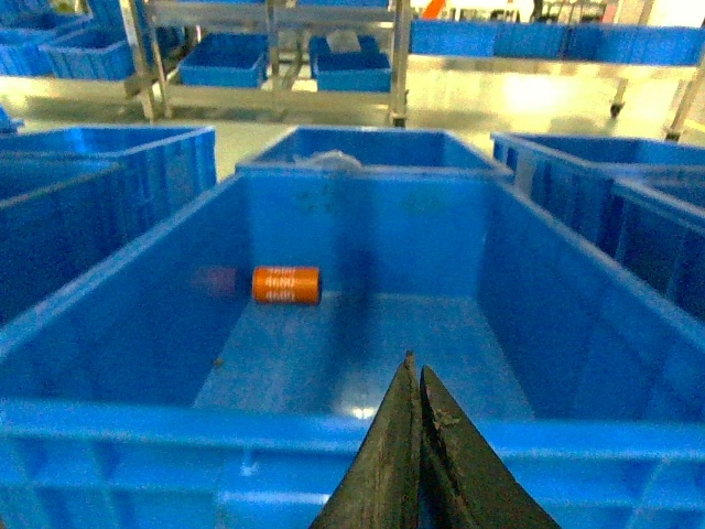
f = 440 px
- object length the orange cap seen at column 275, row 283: 8.1 centimeters
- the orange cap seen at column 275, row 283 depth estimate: 53.7 centimeters
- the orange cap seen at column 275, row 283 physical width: 4.3 centimeters
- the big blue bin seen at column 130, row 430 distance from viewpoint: 14.1 centimeters
